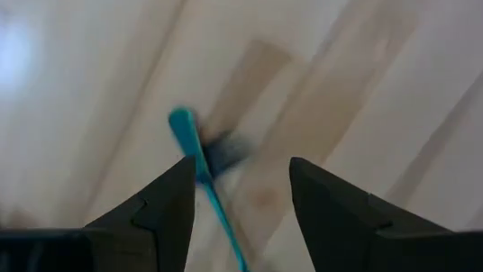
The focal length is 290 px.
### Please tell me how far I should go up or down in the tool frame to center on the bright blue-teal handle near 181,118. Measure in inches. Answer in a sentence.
The TCP, moving up or down in the gripper's own frame to center on the bright blue-teal handle near 181,118, needs to go 0.8 inches down.

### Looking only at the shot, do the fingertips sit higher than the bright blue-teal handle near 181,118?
No.

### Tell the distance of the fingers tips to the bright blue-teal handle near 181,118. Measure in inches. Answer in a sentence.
Right now, the bright blue-teal handle near 181,118 is 4.7 inches from the gripper tips.

